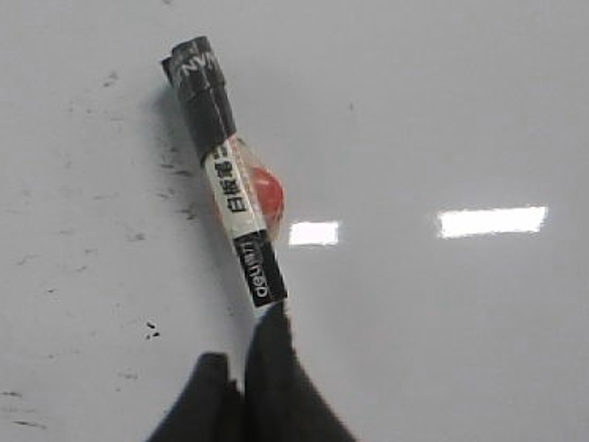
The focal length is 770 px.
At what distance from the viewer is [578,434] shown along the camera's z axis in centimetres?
32.0

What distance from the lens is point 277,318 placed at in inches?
5.01

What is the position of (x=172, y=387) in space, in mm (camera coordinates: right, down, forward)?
(-50, 68, 315)

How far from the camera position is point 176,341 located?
0.317 meters

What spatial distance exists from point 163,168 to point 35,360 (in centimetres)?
9.5

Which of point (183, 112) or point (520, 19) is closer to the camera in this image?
point (183, 112)

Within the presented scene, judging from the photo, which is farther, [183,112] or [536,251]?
[536,251]

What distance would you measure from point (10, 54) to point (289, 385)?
26.9 centimetres

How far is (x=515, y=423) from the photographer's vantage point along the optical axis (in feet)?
1.050

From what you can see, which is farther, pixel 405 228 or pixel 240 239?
pixel 405 228

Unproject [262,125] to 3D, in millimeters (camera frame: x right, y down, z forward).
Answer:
(-14, -41, 330)

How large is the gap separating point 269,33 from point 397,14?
5.6 cm

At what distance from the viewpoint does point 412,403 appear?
1.047 ft

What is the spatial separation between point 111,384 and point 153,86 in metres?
0.126

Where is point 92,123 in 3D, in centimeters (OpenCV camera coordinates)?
(-8.6, -4.1, 32.5)

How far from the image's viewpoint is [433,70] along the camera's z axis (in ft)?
1.105

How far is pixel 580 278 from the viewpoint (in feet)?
1.079

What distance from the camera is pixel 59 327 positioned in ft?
1.032

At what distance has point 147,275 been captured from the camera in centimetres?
31.9

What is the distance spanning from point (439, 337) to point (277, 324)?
210 mm

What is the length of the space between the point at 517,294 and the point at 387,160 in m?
0.077
